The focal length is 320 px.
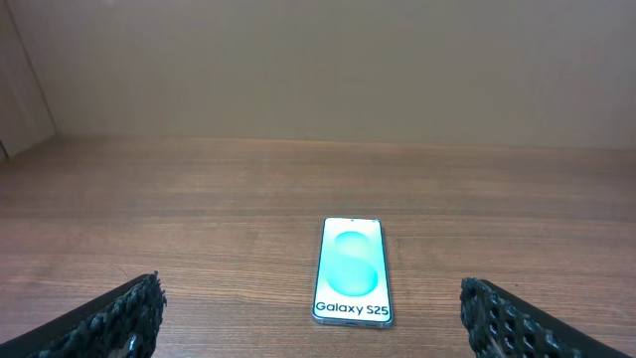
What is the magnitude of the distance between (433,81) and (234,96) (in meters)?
0.36

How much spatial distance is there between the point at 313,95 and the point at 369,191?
0.22m

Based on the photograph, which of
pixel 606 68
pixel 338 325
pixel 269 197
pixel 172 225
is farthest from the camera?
pixel 606 68

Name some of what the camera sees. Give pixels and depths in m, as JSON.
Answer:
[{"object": "phone", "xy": [353, 270], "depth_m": 0.324}]

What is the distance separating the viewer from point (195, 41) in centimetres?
54.5

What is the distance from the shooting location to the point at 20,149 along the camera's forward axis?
572mm

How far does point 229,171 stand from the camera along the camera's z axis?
0.52m

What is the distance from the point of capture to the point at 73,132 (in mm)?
646

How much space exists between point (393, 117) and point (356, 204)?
234mm

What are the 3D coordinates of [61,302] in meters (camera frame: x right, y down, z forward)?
(-0.237, 0.113, 0.293)

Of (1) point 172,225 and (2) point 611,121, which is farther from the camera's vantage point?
(2) point 611,121

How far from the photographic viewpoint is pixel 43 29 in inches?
21.54

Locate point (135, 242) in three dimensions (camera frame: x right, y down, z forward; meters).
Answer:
(-0.210, 0.071, 0.368)

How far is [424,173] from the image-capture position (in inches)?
20.44

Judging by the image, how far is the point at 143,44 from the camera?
21.74 inches

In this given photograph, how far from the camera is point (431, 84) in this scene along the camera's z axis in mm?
563

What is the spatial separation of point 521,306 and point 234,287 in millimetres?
282

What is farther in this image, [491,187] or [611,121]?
[611,121]
